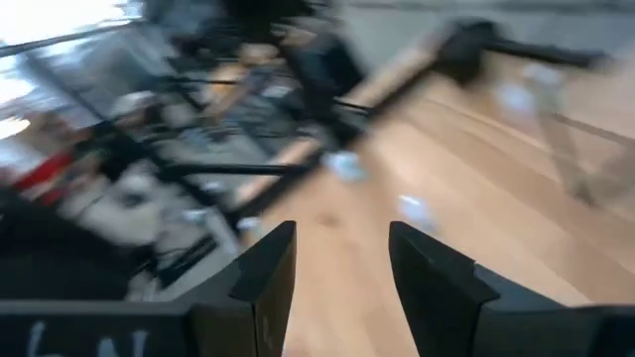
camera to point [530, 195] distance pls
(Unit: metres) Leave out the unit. 0.435
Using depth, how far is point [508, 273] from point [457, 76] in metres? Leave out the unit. 0.419
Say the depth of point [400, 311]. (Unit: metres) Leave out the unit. 0.438
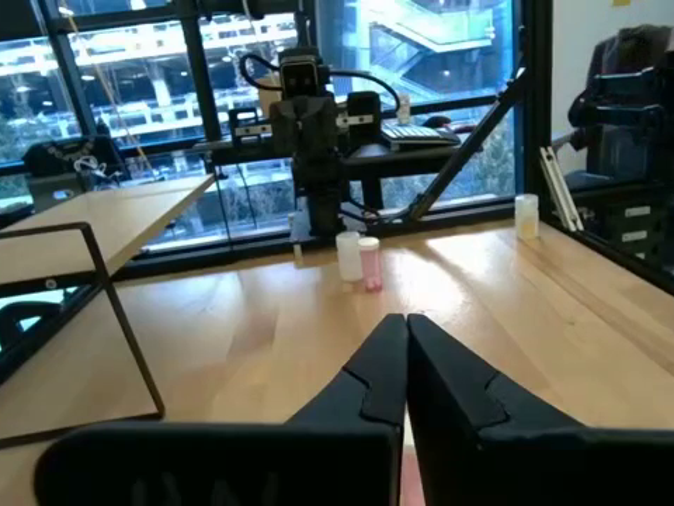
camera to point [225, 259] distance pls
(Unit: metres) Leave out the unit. 0.758
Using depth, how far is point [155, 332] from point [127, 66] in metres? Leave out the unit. 1.685
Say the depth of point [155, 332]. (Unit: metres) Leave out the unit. 0.550
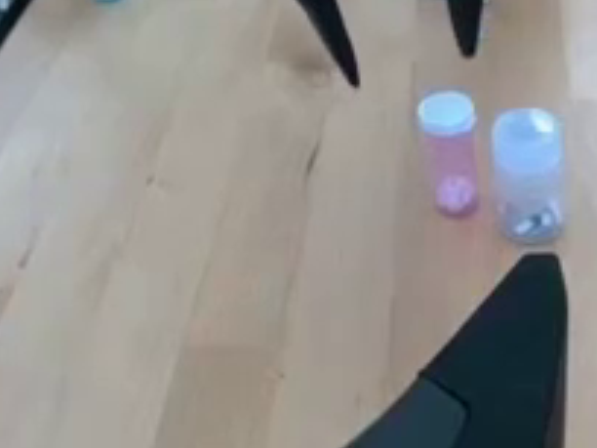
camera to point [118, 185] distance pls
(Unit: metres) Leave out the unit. 0.547
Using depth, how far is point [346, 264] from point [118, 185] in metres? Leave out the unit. 0.150
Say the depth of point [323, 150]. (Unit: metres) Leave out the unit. 0.534
